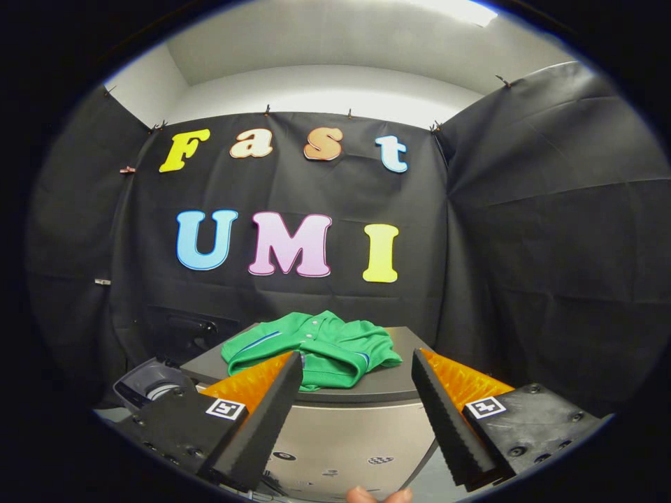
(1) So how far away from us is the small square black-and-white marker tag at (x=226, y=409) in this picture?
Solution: The small square black-and-white marker tag at (x=226, y=409) sits about 6.1 cm away.
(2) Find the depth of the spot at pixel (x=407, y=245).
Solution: That's 108.1 cm.
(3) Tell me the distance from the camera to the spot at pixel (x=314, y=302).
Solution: It's roughly 97.6 cm from the lens.
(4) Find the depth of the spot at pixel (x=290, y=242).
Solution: Roughly 102.2 cm.
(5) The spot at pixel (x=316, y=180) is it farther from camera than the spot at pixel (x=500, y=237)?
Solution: yep
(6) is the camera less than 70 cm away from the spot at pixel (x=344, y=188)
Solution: nope
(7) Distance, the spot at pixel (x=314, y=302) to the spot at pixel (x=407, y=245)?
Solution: Looks like 54.2 cm.
